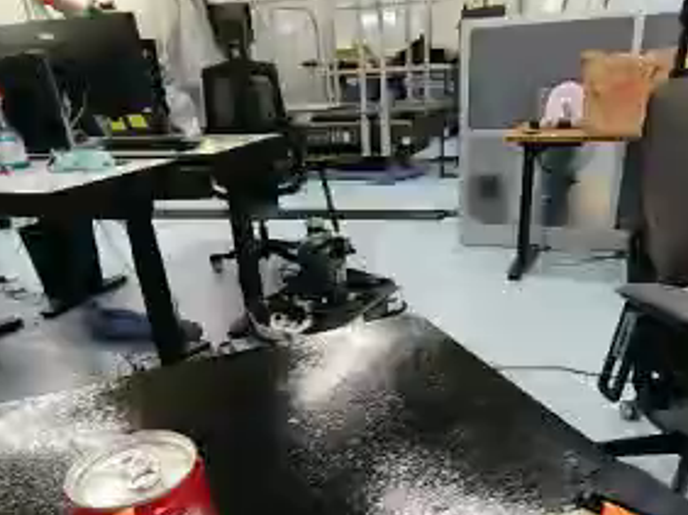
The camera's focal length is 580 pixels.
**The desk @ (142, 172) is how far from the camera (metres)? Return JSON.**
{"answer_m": 1.93}

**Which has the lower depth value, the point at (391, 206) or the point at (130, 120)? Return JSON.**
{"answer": "point at (130, 120)"}

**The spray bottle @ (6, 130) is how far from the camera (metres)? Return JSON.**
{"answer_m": 2.04}

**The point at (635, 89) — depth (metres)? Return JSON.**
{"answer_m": 2.65}

